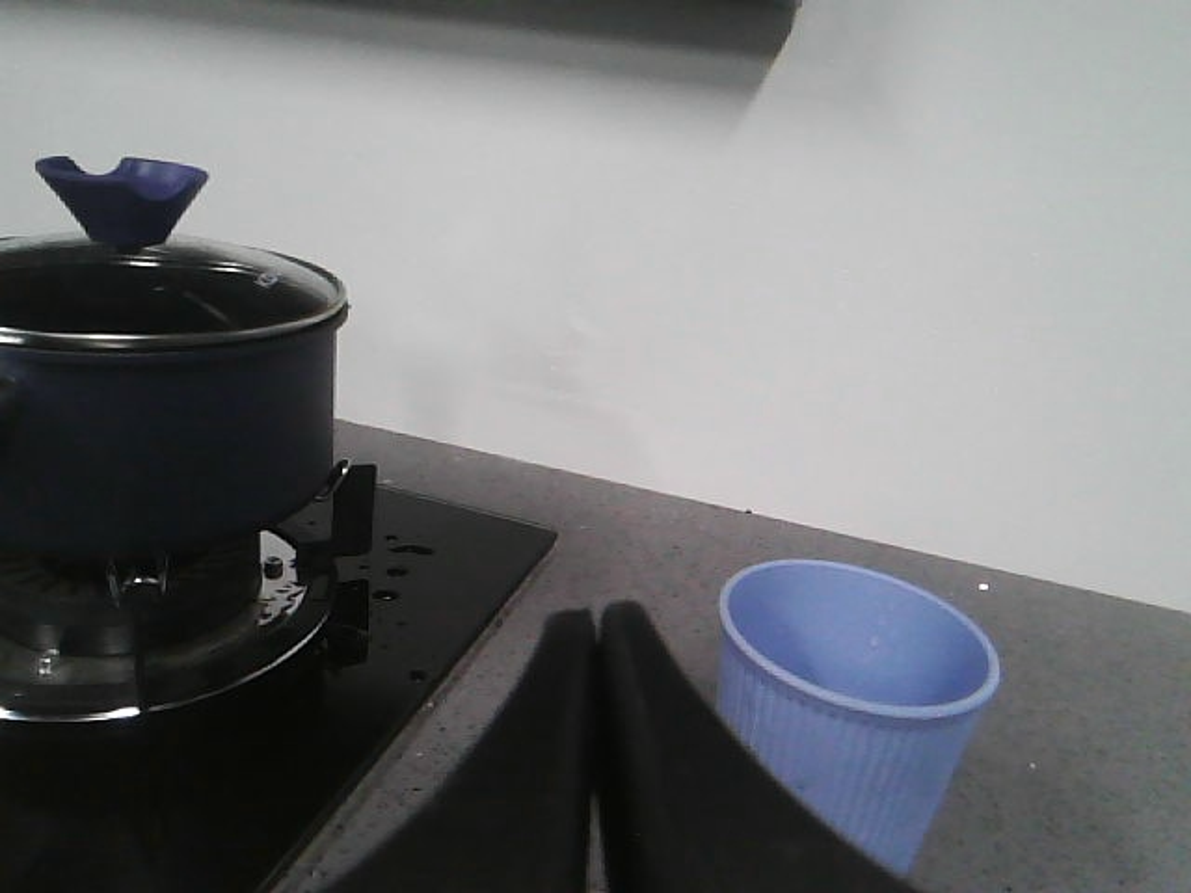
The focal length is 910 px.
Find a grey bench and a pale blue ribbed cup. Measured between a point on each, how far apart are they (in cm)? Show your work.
Grey bench: at (1098, 745), depth: about 41.9 cm
Pale blue ribbed cup: at (855, 706), depth: about 24.0 cm
Offset across the image: about 17.5 cm
Depth offset = 41.9 - 24.0 = 17.9 cm
Total distance = sqrt(offset across the image^2 + depth offset^2) = sqrt(17.5^2 + 17.9^2) = 25.0 cm
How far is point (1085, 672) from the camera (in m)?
0.475
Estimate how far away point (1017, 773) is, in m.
0.392
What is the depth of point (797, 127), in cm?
54.1
